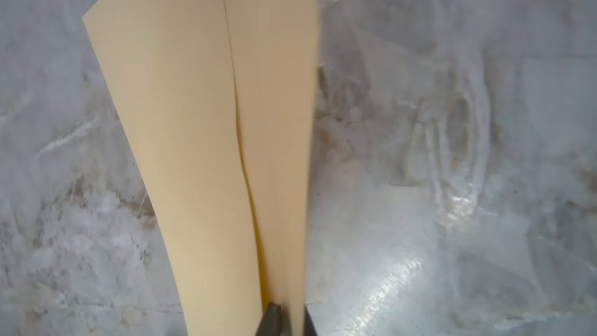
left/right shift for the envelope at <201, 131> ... Left by 5.2 centimetres
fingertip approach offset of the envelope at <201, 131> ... 7.6 centimetres
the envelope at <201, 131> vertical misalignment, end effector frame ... Up by 4.7 centimetres
